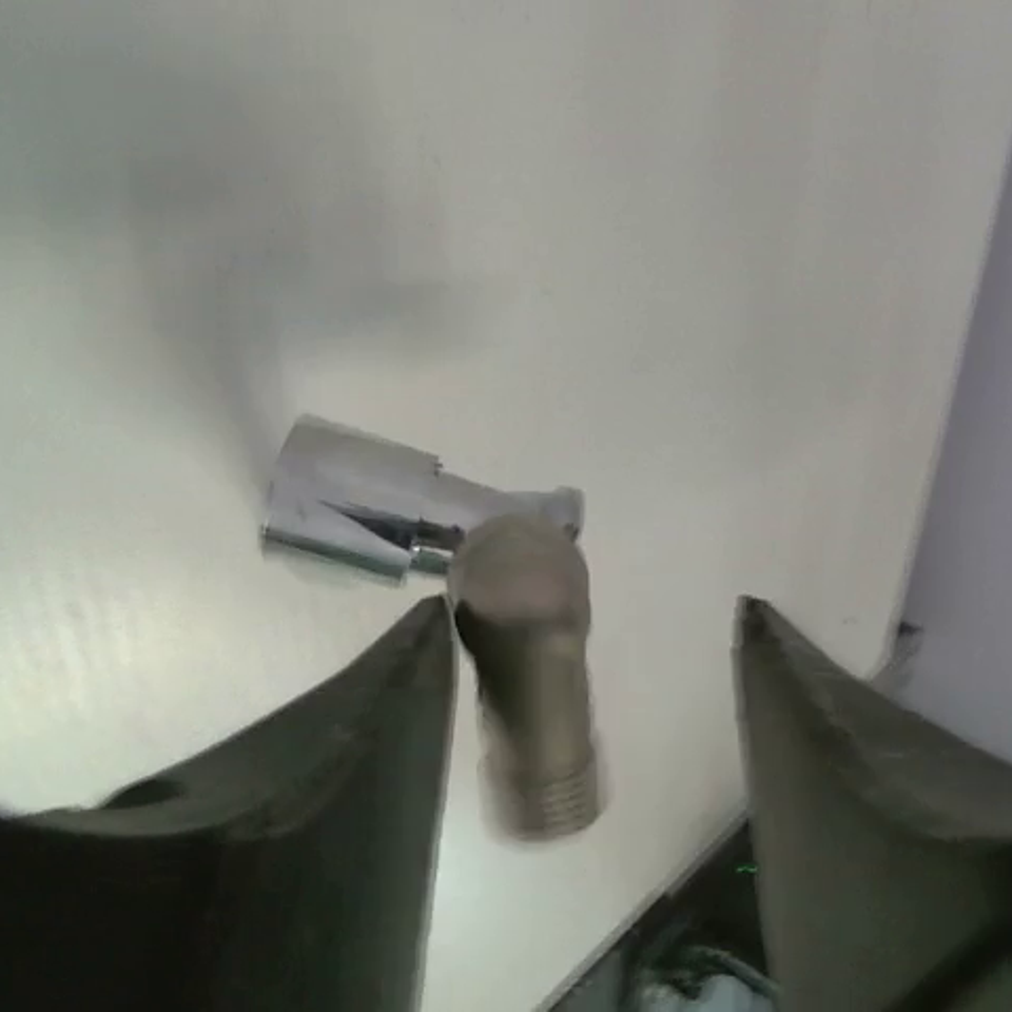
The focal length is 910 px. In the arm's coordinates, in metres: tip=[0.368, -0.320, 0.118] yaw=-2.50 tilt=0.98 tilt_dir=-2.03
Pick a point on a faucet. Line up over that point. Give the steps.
Faucet: at (429, 530)
Where the gripper would land: (412, 535)
Gap right in the image ≈ 0.004 m
Gap up in the image ≈ 0.000 m
Image right, in the arm's axes = (cos(yaw), sin(yaw)) = (cos(-2.50), sin(-2.50)) = (-0.801, -0.598)
Image up, in the arm's axes = (-sin(yaw), cos(yaw)) = (0.598, -0.801)
Move = gap right × image right + gap up × image up = 0.004 × (-0.801, -0.598) + 0.000 × (0.598, -0.801) = (-0.003, -0.002) m
New position = tip + move = (0.368, -0.320) + (-0.003, -0.002) = (0.365, -0.322) m
Distance to move = √((-0.003)² + (-0.002)²) = 0.004 m
Lined up before moving (within 0.02 m)? 0.004 < 0.02, so yes
